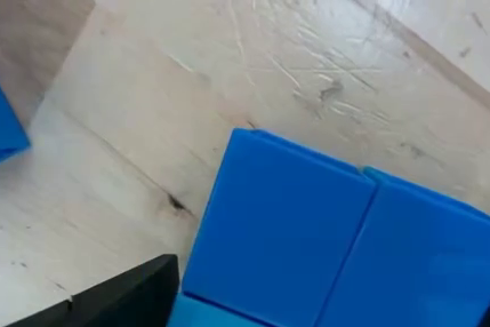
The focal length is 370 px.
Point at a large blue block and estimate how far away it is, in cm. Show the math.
Position in the image: (290, 196)
Edges: (244, 314), (308, 149)
Size in the image = √((308 - 244)² + (314 - 149)²) = 177 px
Physical size ≈ 3.8 cm
Depth = focal length × physical size / size in the image = 370 × 3.8 / 177 = 7.9 cm
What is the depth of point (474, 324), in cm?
7.9
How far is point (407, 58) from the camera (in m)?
0.097
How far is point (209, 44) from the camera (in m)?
0.100
